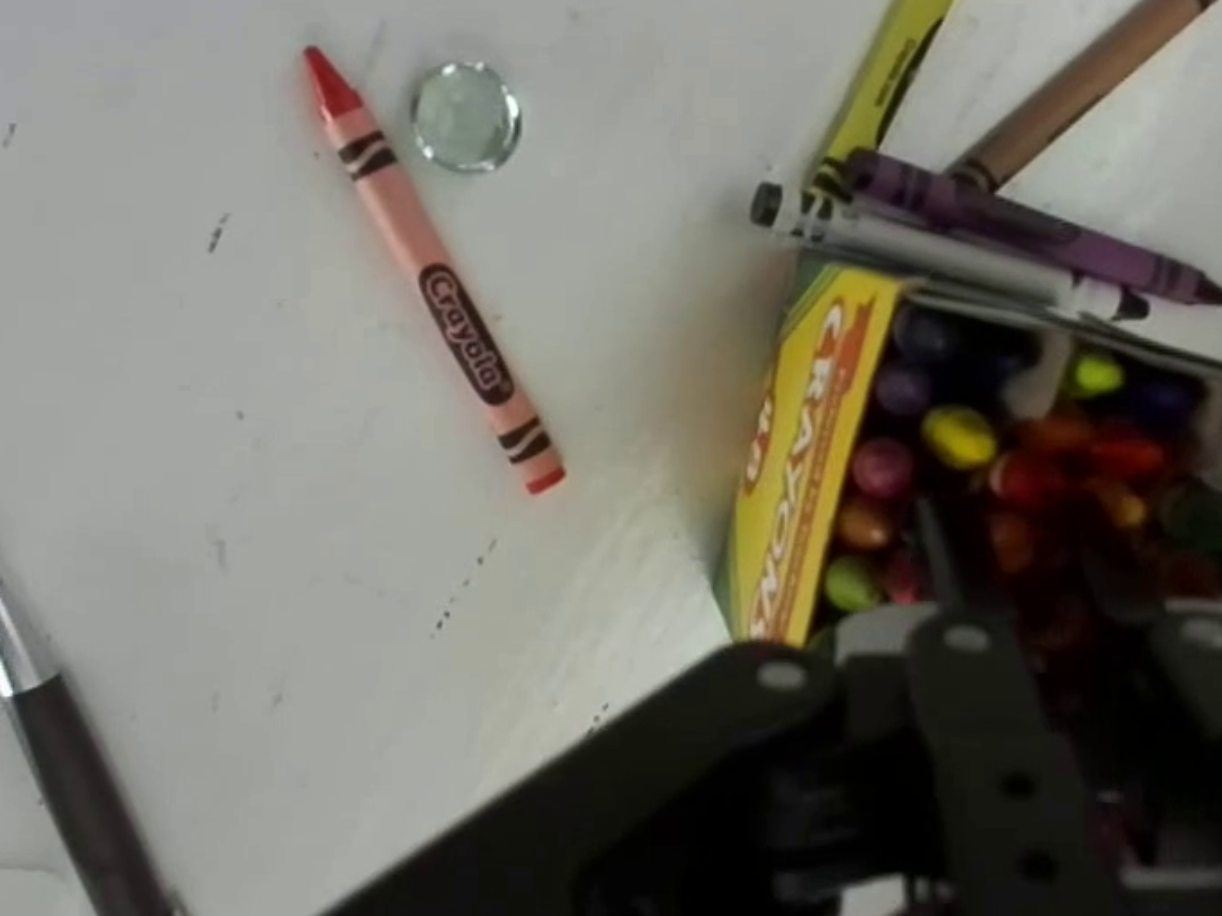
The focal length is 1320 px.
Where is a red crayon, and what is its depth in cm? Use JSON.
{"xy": [431, 276], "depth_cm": 24.5}
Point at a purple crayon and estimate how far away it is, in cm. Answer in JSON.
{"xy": [1037, 227], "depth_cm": 25.7}
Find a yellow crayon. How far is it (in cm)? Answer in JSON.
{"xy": [916, 24], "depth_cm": 25.1}
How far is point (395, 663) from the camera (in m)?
0.263
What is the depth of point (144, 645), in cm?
25.4
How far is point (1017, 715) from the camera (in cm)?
10.8
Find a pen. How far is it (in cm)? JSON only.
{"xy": [90, 798], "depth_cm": 25.2}
